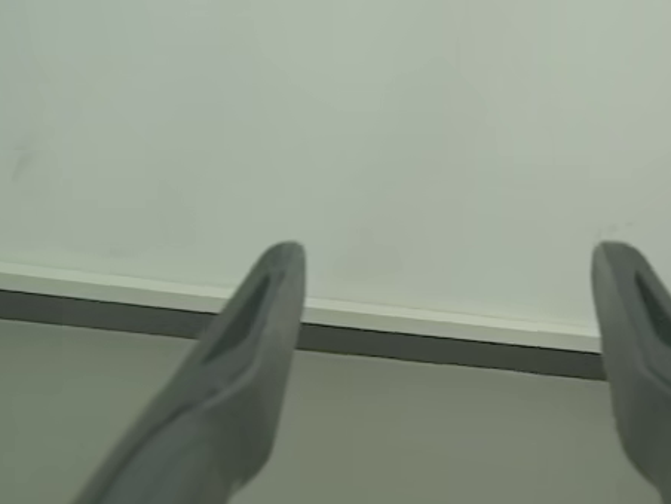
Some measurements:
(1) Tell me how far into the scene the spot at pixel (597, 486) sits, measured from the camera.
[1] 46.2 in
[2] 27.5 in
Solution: 2
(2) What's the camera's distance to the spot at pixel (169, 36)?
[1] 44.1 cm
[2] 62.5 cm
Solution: 2
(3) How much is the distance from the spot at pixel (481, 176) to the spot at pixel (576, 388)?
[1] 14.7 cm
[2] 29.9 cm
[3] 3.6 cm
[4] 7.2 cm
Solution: 2
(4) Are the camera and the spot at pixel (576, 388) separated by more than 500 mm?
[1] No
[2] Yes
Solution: 2
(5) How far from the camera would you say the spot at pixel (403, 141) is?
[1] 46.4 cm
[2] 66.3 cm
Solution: 2
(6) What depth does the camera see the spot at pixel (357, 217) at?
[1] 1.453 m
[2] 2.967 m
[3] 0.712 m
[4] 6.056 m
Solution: 3
